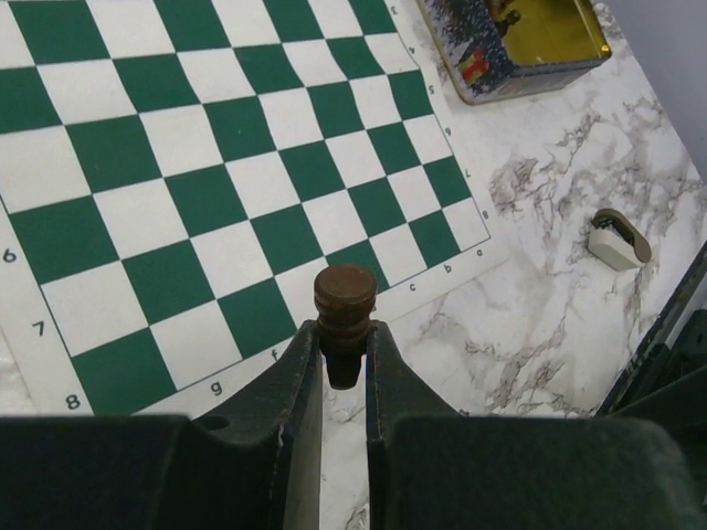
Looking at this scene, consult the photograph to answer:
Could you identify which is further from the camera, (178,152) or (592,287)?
(592,287)

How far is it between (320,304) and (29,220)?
0.186 metres

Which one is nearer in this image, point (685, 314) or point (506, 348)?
point (506, 348)

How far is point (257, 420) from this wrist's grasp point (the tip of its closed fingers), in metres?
0.076

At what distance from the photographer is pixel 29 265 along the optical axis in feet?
0.753

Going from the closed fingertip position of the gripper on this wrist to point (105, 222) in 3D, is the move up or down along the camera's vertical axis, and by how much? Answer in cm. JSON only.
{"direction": "up", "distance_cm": 4.2}

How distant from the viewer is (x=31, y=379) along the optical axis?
220 mm

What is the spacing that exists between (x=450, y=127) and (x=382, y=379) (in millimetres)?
336

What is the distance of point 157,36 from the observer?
0.947 ft

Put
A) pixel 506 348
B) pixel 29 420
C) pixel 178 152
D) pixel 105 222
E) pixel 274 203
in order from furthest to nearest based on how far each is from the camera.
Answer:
1. pixel 506 348
2. pixel 274 203
3. pixel 178 152
4. pixel 105 222
5. pixel 29 420

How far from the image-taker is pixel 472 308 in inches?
14.15

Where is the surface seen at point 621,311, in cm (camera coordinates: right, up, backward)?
(26.1, -4.6, -45.4)

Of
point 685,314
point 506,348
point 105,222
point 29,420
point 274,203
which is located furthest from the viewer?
point 685,314

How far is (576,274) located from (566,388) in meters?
0.106

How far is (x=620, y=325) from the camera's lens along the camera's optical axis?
448 millimetres

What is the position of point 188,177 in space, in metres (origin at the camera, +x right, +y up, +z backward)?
(-0.094, 0.050, -0.277)

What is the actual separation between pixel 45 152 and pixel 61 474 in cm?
26.1

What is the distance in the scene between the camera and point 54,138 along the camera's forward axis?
0.248 meters

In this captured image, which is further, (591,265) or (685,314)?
(685,314)

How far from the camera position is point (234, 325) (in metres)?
0.270

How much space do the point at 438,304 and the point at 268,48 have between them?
0.695 feet

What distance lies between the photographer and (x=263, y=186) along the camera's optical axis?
299mm

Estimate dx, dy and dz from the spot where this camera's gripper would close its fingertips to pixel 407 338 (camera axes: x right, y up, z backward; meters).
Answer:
(0.039, -0.029, -0.175)

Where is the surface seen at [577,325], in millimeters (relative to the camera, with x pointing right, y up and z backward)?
(199, -54, -417)

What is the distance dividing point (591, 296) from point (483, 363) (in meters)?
0.157

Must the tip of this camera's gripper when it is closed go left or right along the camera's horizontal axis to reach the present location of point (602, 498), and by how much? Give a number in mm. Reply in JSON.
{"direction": "right", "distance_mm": 18}

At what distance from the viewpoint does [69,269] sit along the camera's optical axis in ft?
0.778
